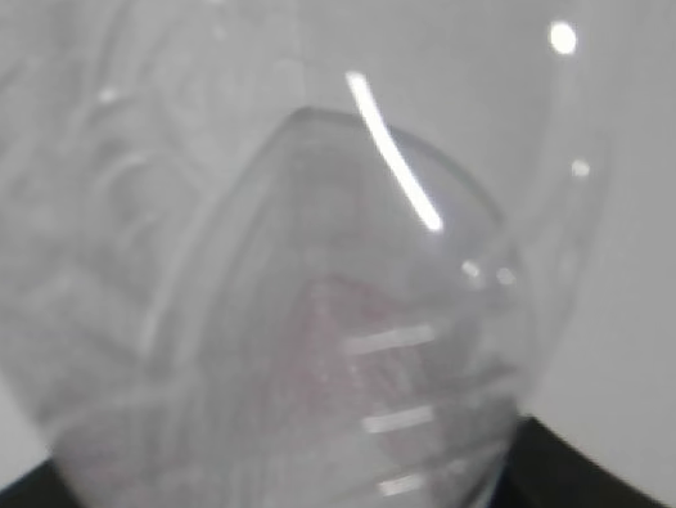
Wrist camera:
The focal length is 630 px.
The spot at 609,318 is how far from the camera (cm)? Answer in JSON.
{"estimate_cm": 32.2}
Work out how far the spot at 630,275 is from the camera's viewpoint. (Unit: cm) Answer in JSON.
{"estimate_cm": 32.5}
Tell me the distance between the camera and the spot at 614,347. (Unit: cm) Answer in JSON.
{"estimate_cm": 32.0}
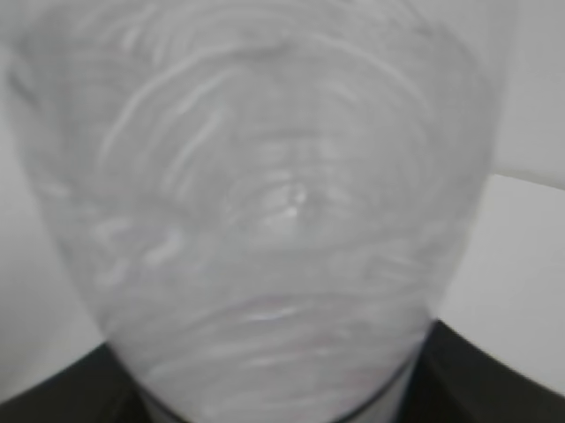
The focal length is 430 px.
The spot at 17,329 is how far from the camera (cm)? Answer in JSON.
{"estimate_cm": 26.5}
Work out how far the spot at 522,93 is from the camera's viewpoint. (Unit: cm) Answer in JSON.
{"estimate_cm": 39.3}
Tell me the distance between the camera and the spot at 492,278. (Unit: cm) Answer in JSON.
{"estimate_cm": 33.4}
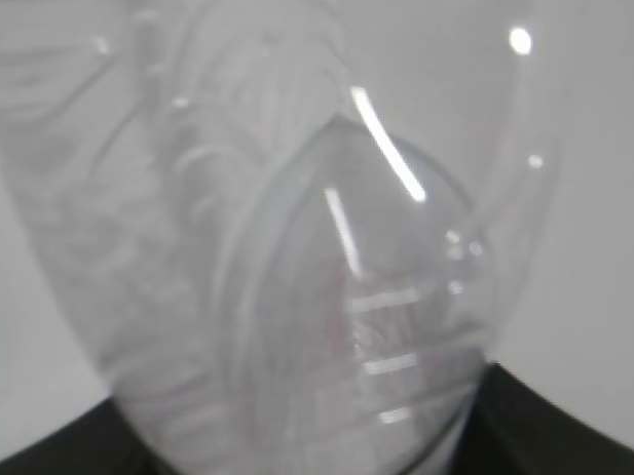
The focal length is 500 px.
The spot at 59,343 is how far from the camera (cm)? Answer in JSON.
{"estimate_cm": 32.8}
Work out how far the spot at 593,127 is from the camera's viewpoint. (Unit: cm) Answer in JSON.
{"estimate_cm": 33.6}
Tell me the distance between the camera and the spot at 3,389. (Unit: cm) Answer in JSON.
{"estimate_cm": 28.8}
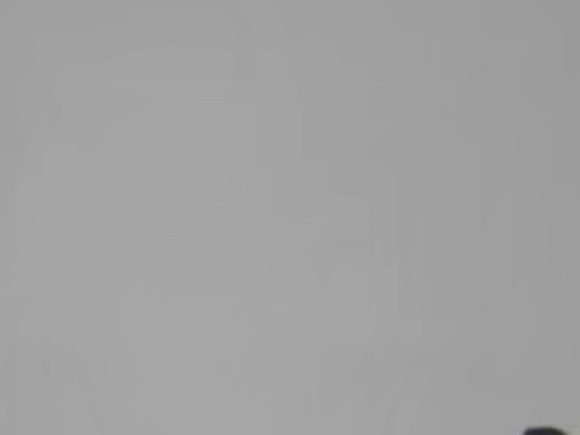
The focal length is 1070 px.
The spot at 97,214 is how far from the camera (cm)? Answer in JSON.
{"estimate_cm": 48.5}
Work out how far the spot at 47,429 is from the camera's viewpoint. (Unit: cm) Answer in JSON.
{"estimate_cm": 53.8}
Tell me the distance between the camera and the spot at 475,130. (Unit: cm) Answer in JSON.
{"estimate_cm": 46.2}
